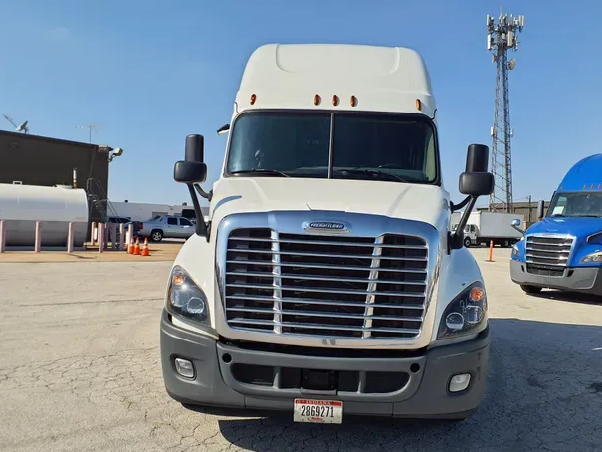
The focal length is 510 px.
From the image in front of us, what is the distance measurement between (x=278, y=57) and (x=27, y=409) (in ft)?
13.6

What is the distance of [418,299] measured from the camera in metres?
3.41

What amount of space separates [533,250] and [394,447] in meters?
8.72

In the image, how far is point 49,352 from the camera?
19.0 ft

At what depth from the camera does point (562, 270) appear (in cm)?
1056

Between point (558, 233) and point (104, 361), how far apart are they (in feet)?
30.2

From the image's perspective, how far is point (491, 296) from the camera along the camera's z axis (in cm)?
1147

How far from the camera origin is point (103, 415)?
405 centimetres

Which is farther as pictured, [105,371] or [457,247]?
[105,371]

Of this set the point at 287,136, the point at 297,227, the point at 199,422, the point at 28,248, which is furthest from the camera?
the point at 28,248

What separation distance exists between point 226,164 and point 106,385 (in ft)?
7.67

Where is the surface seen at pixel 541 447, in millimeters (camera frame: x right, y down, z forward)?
(1783, 1639, 3778)

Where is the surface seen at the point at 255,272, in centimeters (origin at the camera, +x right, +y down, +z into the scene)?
(-31, 31, 343)

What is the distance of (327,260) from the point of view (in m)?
3.41

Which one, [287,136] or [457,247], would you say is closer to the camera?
[457,247]

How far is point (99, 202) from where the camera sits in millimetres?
26744

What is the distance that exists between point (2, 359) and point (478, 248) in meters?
38.9

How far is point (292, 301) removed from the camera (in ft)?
11.1

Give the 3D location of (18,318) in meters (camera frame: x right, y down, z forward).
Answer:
(-4.17, 1.36, 7.55)

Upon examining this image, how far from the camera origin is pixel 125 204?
194 feet

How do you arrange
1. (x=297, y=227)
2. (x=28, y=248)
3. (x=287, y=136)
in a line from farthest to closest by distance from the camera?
1. (x=28, y=248)
2. (x=287, y=136)
3. (x=297, y=227)

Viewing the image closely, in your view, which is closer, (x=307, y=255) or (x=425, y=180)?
(x=307, y=255)

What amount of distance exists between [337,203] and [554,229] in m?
8.86
